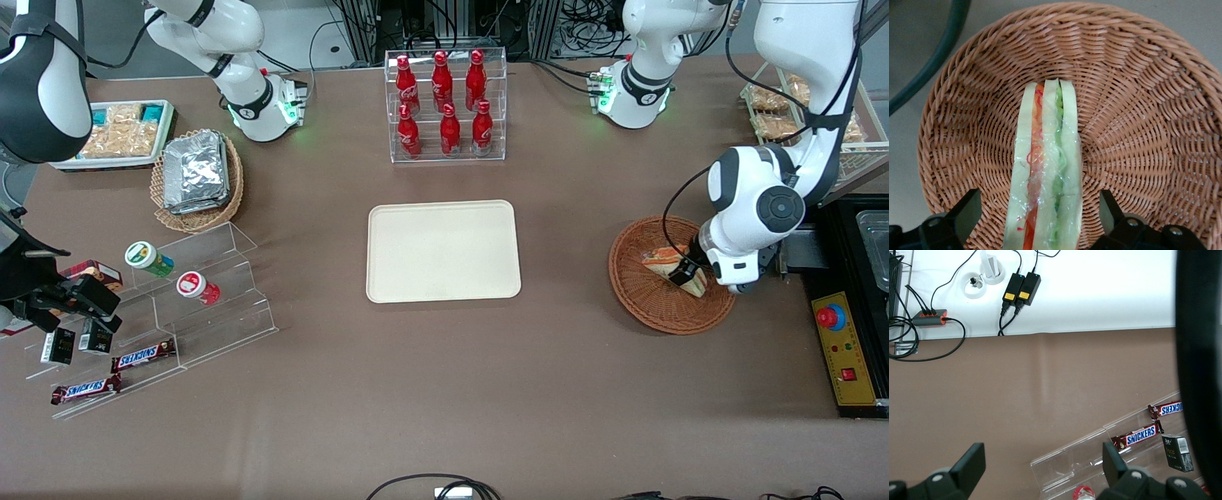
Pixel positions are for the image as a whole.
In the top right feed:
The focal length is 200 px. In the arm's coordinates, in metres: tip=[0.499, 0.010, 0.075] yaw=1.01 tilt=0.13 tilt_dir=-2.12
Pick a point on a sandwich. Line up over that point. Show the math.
Sandwich: at (1045, 177)
Spot straight below the gripper: (1041, 192)
Error right in the picture ~ 0.008 m
Error up in the picture ~ 0.023 m
Picture right, in the arm's axes = (cos(yaw), sin(yaw)) = (cos(1.01), sin(1.01)) = (0.532, 0.847)
Picture up, in the arm's axes = (-sin(yaw), cos(yaw)) = (-0.847, 0.532)
Move = error right * picture right + error up * picture up = 0.008 * (0.532, 0.847) + 0.023 * (-0.847, 0.532) = (-0.015, 0.019) m
Goal = tip + move = (0.499, 0.010) + (-0.015, 0.019) = (0.484, 0.029) m
Length of the move = sqrt((-0.015)**2 + 0.019**2) = 0.024 m
Lined up before moving (within 0.02 m)? 0.024 >= 0.02, so no
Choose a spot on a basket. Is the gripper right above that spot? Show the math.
Basket: at (1138, 104)
Spot straight below the gripper: (1041, 192)
Error right in the picture ~ 0.087 m
Error up in the picture ~ 0.068 m
Picture right, in the arm's axes = (cos(yaw), sin(yaw)) = (cos(1.01), sin(1.01)) = (0.532, 0.847)
Picture up, in the arm's axes = (-sin(yaw), cos(yaw)) = (-0.847, 0.532)
Move = error right * picture right + error up * picture up = 0.087 * (0.532, 0.847) + 0.068 * (-0.847, 0.532) = (-0.011, 0.110) m
Goal = tip + move = (0.499, 0.010) + (-0.011, 0.110) = (0.488, 0.120) m
Length of the move = sqrt((-0.011)**2 + 0.110**2) = 0.111 m
Lined up (within 0.02 m)? 0.111 >= 0.02, so no
